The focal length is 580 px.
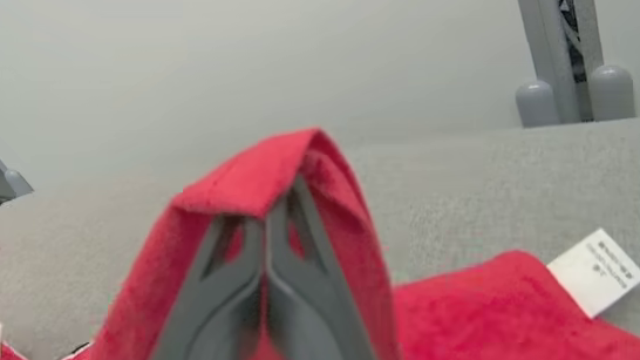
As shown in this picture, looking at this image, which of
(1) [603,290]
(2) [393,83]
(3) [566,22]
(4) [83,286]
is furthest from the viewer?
(2) [393,83]

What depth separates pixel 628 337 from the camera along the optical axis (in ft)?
0.789

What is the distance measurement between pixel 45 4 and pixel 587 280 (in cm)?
78.9

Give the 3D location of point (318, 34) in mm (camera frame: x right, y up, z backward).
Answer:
(-3, 175, -684)

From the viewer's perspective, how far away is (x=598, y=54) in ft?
2.016

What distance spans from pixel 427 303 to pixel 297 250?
0.165 meters

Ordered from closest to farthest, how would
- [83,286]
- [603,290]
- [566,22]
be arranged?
[603,290] → [83,286] → [566,22]

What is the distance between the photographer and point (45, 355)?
36.8 centimetres

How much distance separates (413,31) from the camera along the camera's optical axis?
0.647 metres

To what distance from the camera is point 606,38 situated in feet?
1.966

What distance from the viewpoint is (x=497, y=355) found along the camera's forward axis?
0.766 ft

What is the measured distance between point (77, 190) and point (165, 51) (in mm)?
261

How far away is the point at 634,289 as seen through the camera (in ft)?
0.857

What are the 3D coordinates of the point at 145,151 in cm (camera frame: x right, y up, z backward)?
(-28.7, 4.6, -92.3)

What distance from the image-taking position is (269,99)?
77.3 centimetres

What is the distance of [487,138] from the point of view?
408mm

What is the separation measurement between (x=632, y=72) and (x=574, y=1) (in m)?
0.098

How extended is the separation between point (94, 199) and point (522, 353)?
1.443ft

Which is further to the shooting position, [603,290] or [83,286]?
[83,286]

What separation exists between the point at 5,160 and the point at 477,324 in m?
1.062

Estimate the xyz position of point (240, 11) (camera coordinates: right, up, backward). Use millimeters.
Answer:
(-98, 209, -694)

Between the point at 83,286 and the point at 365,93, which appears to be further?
the point at 365,93
